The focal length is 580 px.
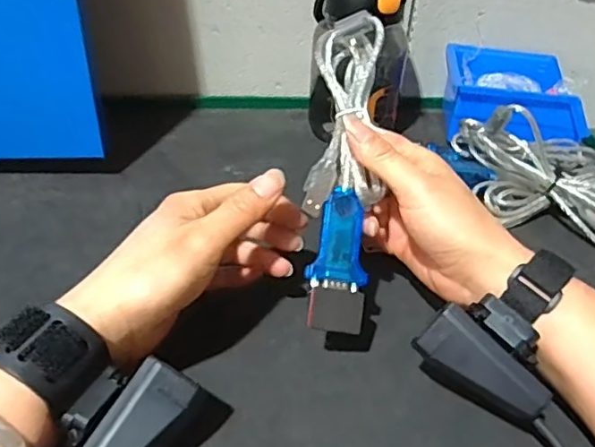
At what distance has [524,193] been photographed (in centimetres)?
48.5

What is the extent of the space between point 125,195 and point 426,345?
0.963ft

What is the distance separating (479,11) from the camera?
0.595 meters

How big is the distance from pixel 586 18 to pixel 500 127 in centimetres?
25.5

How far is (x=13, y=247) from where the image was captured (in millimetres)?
437

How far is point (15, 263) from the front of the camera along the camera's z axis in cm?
42.3

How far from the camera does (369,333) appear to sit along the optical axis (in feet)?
1.229

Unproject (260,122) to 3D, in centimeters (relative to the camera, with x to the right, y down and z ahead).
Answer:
(-3.7, -10.5, 60.3)

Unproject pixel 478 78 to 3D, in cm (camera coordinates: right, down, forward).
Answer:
(18.9, -15.1, 58.7)

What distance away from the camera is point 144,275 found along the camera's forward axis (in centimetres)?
28.9

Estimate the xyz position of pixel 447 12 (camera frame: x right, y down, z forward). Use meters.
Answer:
(0.158, -0.221, 0.594)

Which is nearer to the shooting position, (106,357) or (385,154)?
(106,357)

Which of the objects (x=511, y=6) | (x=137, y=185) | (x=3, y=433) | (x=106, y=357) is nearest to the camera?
(x=3, y=433)

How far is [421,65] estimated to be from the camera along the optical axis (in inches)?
24.62

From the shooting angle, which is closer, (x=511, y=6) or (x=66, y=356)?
(x=66, y=356)

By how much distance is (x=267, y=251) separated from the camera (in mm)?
374

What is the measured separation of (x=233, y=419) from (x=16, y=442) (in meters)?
0.109

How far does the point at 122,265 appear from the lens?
0.957 ft

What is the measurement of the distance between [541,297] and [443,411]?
8.8 centimetres

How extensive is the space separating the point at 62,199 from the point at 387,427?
0.320 metres

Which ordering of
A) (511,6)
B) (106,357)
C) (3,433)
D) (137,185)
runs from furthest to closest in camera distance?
(511,6) > (137,185) > (106,357) > (3,433)

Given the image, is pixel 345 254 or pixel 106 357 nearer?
pixel 106 357

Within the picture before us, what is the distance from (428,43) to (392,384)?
40.4 cm
